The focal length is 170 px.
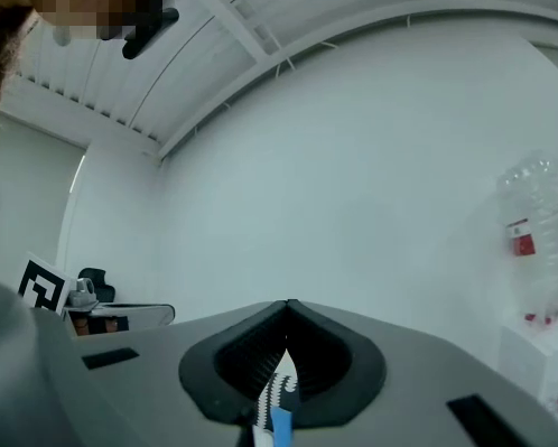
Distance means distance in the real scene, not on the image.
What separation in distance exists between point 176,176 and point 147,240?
0.811 meters

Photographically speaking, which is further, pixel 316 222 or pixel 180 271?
pixel 180 271

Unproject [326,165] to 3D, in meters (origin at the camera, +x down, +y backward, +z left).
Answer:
(-0.277, -0.759, -0.225)

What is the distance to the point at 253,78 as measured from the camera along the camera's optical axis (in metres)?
1.140

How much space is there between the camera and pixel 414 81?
55.3cm

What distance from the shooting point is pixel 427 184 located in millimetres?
497

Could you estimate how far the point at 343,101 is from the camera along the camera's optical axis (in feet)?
2.524

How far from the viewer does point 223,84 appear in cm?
129.8

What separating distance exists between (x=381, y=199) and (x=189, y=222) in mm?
1359

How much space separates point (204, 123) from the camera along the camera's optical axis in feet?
5.373

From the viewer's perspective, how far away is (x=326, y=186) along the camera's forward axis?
739 mm

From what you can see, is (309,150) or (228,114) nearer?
(309,150)

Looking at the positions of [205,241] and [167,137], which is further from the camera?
[167,137]

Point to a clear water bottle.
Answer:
(538, 226)

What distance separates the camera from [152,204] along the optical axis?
1829mm

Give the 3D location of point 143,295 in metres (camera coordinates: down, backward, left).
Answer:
(0.793, -1.528, 1.490)

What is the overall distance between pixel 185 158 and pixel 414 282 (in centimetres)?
213.8

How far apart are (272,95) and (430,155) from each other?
1.137 metres
